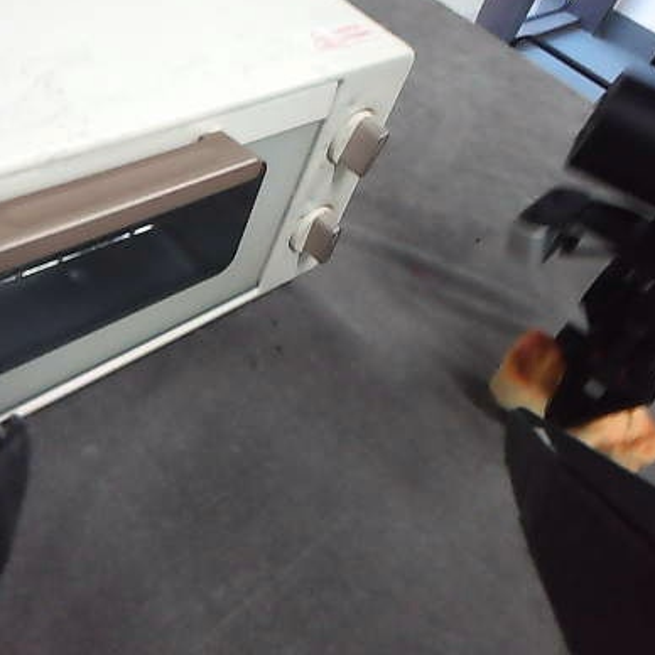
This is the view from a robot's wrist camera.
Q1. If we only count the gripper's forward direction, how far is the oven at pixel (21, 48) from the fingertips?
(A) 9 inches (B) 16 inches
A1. (A) 9 inches

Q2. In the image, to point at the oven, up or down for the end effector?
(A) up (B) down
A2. (A) up

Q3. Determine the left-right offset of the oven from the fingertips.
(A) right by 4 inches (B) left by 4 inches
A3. (B) left by 4 inches

